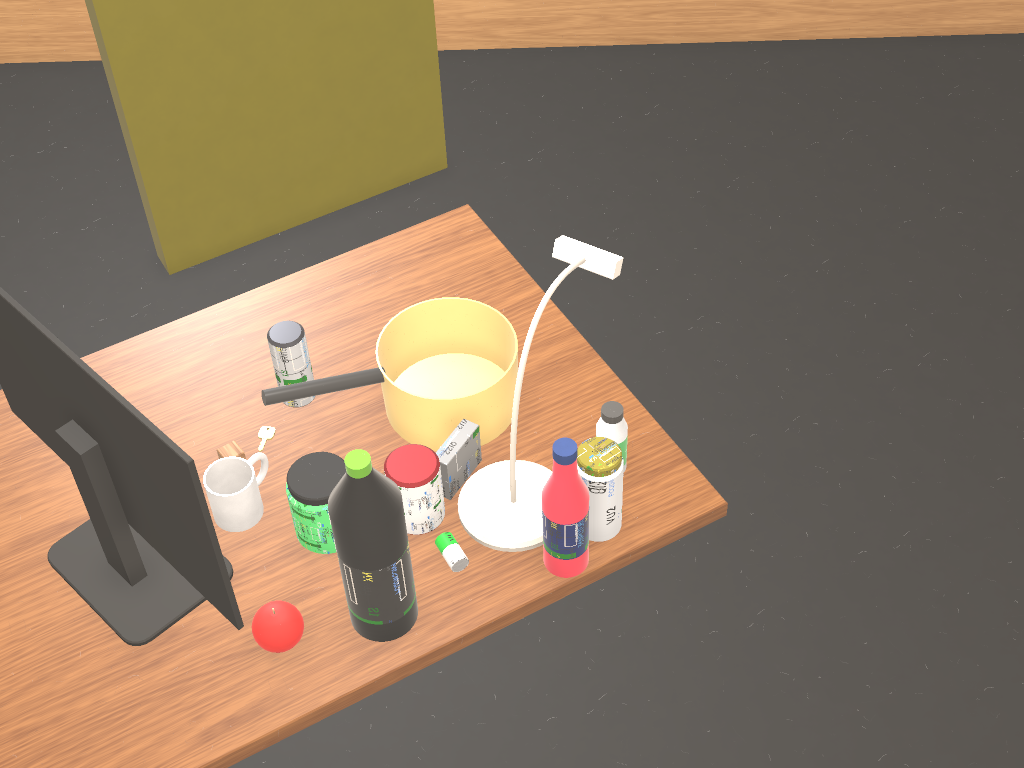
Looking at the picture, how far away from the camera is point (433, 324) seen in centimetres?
215.5

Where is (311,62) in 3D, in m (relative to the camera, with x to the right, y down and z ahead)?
(-0.483, -0.775, 3.535)

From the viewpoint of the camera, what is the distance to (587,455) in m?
1.866

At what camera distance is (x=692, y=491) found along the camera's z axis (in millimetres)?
2015

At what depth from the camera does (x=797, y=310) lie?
11.734 ft

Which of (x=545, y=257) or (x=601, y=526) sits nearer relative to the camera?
(x=601, y=526)

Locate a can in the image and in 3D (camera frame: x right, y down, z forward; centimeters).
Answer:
(290, 357), at (-31.2, -3.7, 206.2)

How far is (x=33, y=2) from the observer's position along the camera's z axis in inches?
167.05

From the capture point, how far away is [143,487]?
1703mm

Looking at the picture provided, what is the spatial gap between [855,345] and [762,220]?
48.7cm

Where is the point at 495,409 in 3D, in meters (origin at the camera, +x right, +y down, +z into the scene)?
(-0.023, 0.036, 2.046)

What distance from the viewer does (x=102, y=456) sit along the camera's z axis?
1.756m

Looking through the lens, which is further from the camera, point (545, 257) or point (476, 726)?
point (545, 257)

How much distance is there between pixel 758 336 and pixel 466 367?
1.496 meters

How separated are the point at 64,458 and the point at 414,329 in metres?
0.528

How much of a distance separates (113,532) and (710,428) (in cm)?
176.8

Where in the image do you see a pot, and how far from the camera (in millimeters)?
(435,366), 2185 millimeters

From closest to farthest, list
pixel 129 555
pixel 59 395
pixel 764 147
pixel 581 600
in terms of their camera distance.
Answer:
pixel 59 395 < pixel 129 555 < pixel 581 600 < pixel 764 147

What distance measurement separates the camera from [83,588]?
192.7cm
